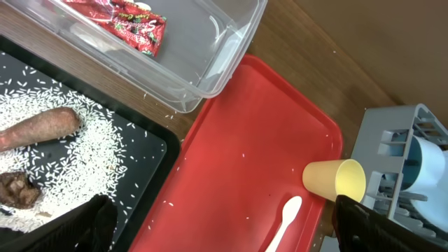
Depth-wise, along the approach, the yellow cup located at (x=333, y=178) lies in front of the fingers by 21.7cm.
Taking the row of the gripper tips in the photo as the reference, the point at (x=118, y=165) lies above it.
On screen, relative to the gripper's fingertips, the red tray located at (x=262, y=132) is higher.
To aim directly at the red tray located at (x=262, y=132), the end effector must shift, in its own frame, down.
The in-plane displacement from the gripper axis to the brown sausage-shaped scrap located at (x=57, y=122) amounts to 18.3cm to the left and 3.3cm down.
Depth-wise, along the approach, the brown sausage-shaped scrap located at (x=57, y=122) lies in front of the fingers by 15.3cm.
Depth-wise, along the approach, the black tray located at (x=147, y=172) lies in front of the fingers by 18.3cm.
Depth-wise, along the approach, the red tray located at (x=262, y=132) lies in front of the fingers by 28.5cm.
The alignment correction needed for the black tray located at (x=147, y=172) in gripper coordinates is 10.6cm to the left and 12.3cm down.
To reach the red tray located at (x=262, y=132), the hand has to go right.
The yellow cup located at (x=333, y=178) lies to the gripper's right.
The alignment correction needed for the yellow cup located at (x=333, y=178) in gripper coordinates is 17.4cm to the right and 16.0cm down.
